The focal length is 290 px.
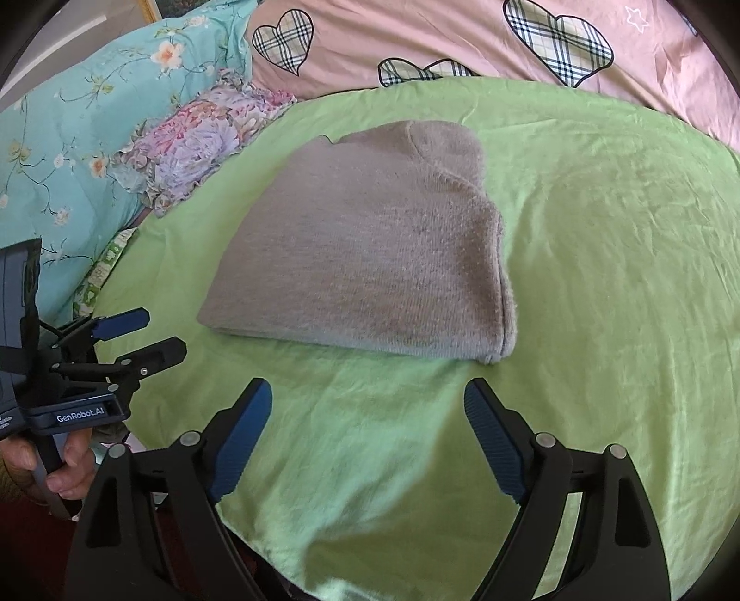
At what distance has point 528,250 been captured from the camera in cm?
20.4

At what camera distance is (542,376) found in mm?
138

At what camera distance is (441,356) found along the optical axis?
0.541 ft

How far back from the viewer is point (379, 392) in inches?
6.55

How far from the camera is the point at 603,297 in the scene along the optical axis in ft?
0.472

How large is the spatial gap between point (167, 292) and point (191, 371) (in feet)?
0.469

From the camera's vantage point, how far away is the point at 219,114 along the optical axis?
0.506 meters

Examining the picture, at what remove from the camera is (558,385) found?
129mm

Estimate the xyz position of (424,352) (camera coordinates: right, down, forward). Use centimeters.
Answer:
(3.5, 2.9, 16.5)

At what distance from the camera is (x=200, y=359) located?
0.700 feet

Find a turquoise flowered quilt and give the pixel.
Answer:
(69,138)

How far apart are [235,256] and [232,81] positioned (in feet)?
2.408

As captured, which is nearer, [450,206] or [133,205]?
[450,206]

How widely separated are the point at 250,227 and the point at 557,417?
10.03 inches

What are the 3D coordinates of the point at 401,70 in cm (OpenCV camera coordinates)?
(7.1, -47.5, 43.1)

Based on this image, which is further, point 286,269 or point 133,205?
point 133,205

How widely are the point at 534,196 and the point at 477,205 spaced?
0.461ft

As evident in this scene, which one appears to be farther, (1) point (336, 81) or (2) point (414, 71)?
(1) point (336, 81)
